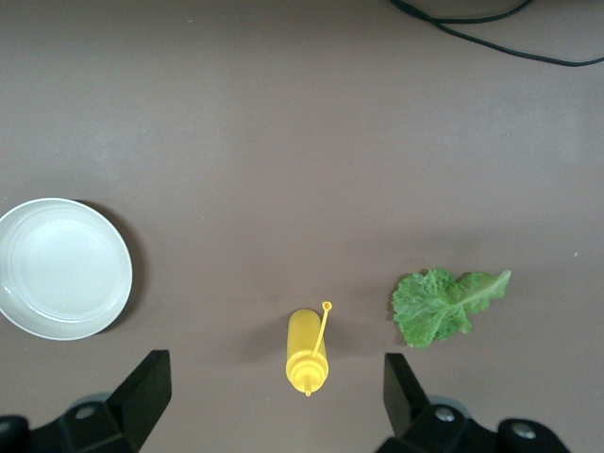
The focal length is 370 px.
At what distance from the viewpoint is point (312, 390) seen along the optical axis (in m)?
0.391

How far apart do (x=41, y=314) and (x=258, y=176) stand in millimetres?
368

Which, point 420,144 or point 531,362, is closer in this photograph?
point 420,144

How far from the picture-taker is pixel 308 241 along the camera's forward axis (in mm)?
529

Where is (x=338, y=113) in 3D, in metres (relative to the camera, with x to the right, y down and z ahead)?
(0.047, -0.159, 0.508)

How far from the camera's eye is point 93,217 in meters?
0.497

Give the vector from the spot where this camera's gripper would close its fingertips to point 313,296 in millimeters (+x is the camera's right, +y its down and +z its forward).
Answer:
(24, 42, 376)

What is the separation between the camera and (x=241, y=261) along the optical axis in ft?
1.735

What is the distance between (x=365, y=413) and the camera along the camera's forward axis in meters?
0.567

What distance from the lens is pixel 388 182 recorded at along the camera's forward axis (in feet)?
1.716

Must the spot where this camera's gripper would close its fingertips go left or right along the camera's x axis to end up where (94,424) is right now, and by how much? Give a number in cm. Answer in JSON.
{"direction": "left", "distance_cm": 4.8}

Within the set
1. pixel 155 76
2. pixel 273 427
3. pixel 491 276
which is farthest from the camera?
pixel 273 427

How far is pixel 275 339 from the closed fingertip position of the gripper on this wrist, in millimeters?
399

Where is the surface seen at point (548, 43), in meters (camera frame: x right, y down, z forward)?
(0.343, -0.259, 0.508)

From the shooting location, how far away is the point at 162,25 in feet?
1.591

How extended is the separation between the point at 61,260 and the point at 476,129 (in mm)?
618

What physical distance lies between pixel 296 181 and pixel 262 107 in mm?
112

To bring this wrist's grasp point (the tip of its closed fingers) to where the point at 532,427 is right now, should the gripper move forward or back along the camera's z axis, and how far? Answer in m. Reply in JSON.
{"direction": "back", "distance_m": 0.069}

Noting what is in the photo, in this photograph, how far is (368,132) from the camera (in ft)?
1.682

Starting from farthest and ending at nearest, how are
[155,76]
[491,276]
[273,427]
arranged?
[273,427] → [491,276] → [155,76]

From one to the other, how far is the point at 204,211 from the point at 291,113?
18.4 cm

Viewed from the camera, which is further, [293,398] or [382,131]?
[293,398]

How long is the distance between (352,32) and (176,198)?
0.335 m

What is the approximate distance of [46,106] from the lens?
1.612ft

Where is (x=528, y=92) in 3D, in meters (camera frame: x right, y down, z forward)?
(0.318, -0.194, 0.515)

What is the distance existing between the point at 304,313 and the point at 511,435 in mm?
439
